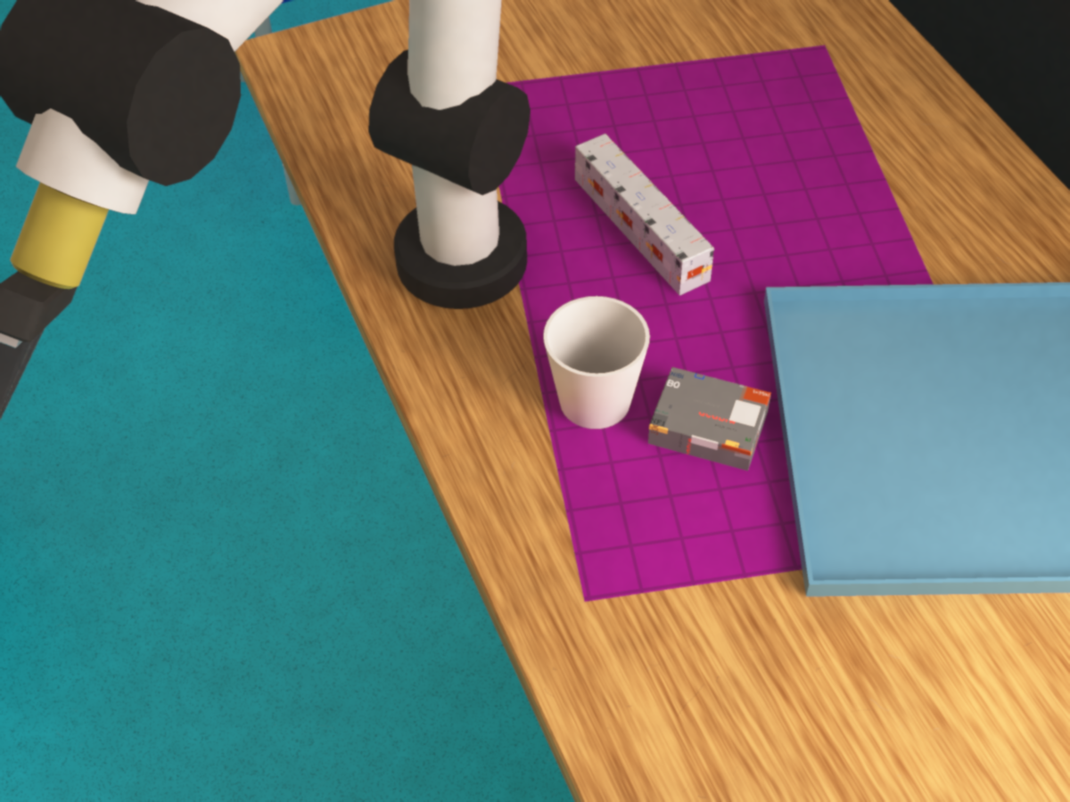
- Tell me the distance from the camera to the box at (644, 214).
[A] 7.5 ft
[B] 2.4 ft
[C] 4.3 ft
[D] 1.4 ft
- C
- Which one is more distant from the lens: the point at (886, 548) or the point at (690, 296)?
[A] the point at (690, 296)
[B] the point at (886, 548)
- A
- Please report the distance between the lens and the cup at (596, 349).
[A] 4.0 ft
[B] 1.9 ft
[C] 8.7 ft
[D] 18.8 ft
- A
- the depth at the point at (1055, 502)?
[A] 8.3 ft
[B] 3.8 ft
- B
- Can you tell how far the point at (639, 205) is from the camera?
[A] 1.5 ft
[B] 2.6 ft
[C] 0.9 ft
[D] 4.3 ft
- D
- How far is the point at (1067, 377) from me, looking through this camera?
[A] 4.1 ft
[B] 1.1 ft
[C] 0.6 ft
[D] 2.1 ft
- A
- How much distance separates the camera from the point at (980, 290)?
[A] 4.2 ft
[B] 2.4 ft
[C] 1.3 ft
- A
